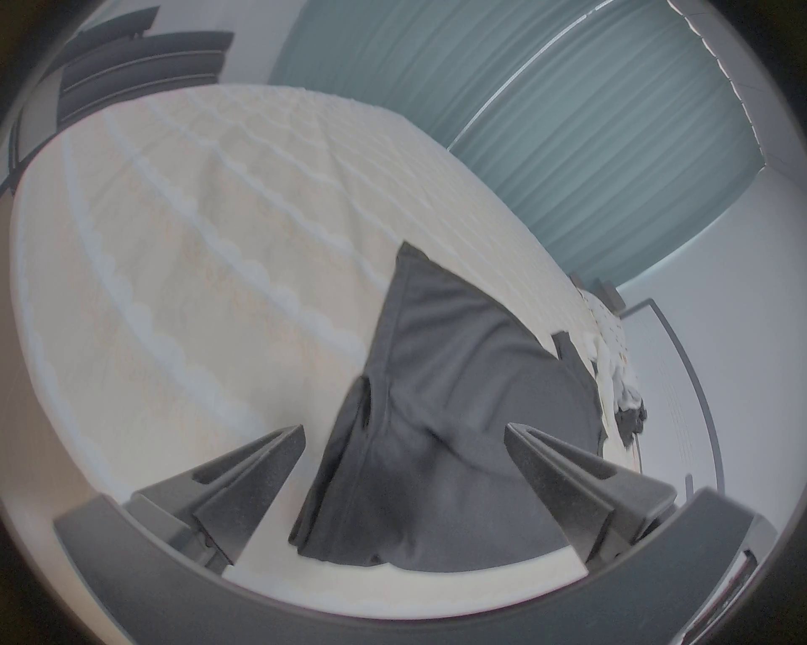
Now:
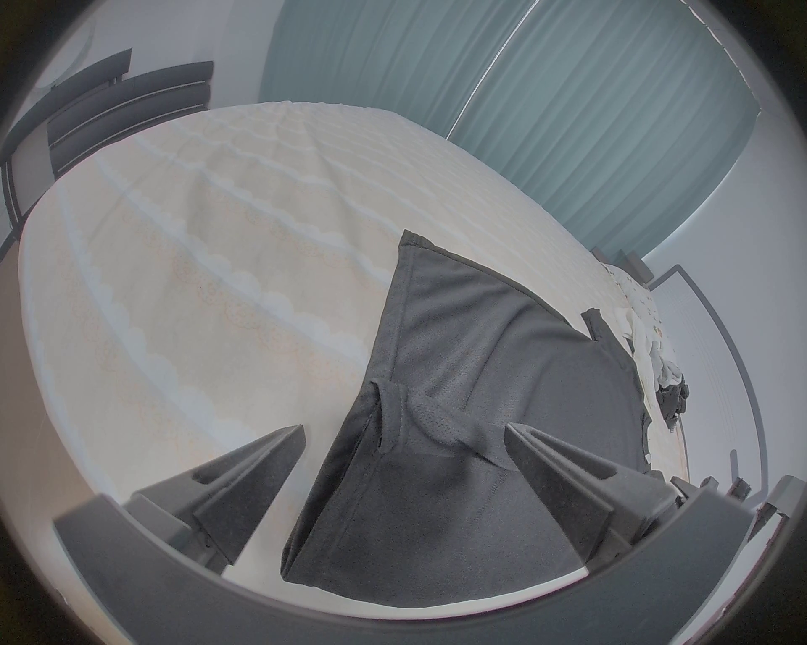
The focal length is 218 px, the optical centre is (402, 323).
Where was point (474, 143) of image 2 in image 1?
[474, 157]
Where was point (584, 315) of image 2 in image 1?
[554, 336]
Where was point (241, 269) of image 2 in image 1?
[252, 258]
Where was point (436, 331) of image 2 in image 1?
[424, 337]
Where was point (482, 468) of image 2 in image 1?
[459, 464]
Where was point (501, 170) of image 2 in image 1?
[495, 188]
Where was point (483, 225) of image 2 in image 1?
[472, 242]
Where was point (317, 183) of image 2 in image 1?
[327, 181]
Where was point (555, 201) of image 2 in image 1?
[544, 223]
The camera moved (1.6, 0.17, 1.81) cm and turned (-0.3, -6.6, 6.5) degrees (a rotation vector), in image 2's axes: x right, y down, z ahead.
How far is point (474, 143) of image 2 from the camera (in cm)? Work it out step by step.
In image 1: (474, 157)
Lens distortion: too large to triangulate
Estimated depth ≈ 108.3 cm
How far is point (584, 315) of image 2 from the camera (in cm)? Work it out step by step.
In image 1: (554, 336)
Lens distortion: too large to triangulate
Estimated depth ≈ 36.0 cm
